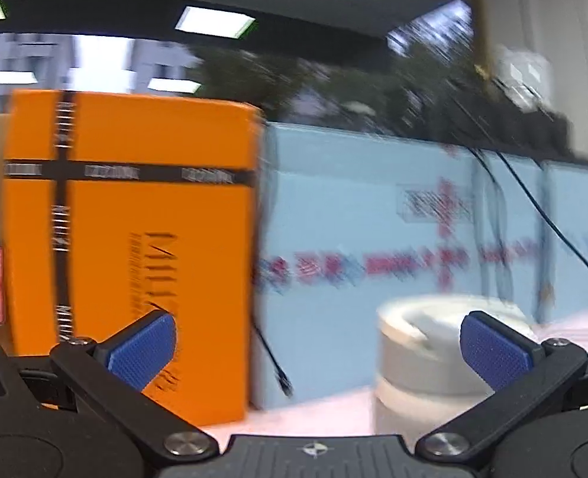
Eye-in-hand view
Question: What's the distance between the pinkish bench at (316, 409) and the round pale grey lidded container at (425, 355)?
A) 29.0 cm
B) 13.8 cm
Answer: A) 29.0 cm

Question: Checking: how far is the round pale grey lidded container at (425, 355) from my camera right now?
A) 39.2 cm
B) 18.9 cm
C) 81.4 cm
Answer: B) 18.9 cm

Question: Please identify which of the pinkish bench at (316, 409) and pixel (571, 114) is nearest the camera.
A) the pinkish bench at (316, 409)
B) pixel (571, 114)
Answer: A) the pinkish bench at (316, 409)

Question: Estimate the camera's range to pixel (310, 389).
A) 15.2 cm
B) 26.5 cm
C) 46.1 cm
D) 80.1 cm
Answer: C) 46.1 cm

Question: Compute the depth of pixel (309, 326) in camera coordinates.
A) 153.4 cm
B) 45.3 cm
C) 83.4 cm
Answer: B) 45.3 cm

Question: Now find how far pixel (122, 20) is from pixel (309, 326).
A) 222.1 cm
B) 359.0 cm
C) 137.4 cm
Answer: B) 359.0 cm

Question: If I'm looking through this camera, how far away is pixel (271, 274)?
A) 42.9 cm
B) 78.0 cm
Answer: A) 42.9 cm

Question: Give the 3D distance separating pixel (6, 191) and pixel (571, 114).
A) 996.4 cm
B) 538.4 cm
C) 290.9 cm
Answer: C) 290.9 cm

